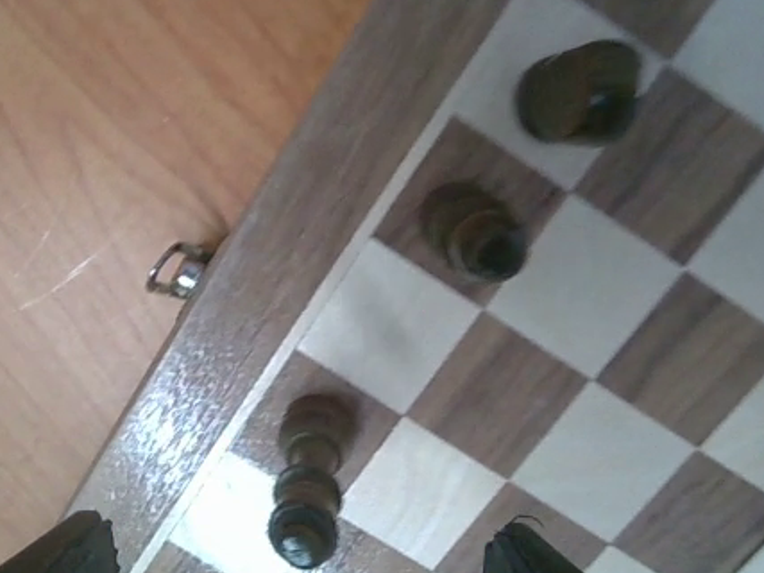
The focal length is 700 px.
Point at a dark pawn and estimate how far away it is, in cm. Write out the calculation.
Location: (577, 94)
Endpoints: (574, 141), (579, 47)
Span in the image = √((579 - 574)² + (141 - 47)²) = 94 px
Physical span ≈ 1.5 cm
Distance from the camera = focal length × physical span / span in the image = 700 × 1.5 / 94 = 11.2 cm
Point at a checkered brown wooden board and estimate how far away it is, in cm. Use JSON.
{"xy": [652, 394], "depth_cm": 15.6}
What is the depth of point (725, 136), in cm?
14.1
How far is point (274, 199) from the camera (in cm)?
15.1
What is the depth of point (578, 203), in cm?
14.6
